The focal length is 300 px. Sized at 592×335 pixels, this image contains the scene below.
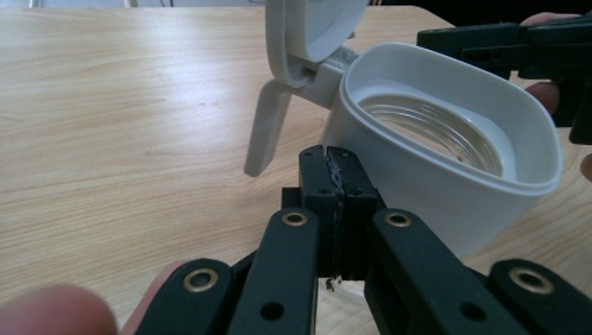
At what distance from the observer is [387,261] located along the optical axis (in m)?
0.064

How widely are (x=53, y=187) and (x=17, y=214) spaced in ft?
0.067

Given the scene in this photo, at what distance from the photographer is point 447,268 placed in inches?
2.23

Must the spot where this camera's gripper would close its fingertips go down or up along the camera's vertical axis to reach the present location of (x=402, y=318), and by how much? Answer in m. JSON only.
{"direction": "down", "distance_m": 0.032}

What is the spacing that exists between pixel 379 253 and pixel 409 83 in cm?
9.4

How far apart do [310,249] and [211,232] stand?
120mm

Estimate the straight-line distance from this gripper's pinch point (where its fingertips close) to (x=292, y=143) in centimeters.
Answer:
12.4

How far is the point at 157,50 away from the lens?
290 millimetres

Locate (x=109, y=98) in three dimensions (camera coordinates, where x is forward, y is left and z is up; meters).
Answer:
(0.231, 0.143, 0.053)

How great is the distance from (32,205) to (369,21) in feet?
1.511

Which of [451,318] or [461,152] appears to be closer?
[451,318]

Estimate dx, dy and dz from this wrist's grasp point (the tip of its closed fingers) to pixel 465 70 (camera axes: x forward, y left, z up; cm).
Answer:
(1.7, -6.2, 4.3)

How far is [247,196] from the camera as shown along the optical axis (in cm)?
19.1

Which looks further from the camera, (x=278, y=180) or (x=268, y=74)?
(x=268, y=74)

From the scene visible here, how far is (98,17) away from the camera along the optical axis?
31.5 cm

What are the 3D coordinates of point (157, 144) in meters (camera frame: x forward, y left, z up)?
(0.207, 0.095, 0.016)

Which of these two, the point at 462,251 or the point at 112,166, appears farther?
the point at 112,166

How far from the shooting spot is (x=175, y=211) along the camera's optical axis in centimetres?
17.4

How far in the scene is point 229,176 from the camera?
0.653ft

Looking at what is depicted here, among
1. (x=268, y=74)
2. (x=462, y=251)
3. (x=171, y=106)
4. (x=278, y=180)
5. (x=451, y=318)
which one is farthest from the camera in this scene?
(x=268, y=74)

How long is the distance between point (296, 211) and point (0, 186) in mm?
186

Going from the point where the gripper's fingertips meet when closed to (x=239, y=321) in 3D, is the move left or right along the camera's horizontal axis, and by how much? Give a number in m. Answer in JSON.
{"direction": "left", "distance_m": 0.019}

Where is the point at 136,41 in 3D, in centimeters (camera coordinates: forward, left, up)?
(29.7, 15.8, 12.5)

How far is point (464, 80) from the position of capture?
0.127 metres

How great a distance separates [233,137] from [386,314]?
17.9cm

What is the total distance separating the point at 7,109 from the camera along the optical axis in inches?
8.05

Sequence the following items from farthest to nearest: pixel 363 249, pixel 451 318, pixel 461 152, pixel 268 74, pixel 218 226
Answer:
pixel 268 74
pixel 218 226
pixel 461 152
pixel 363 249
pixel 451 318
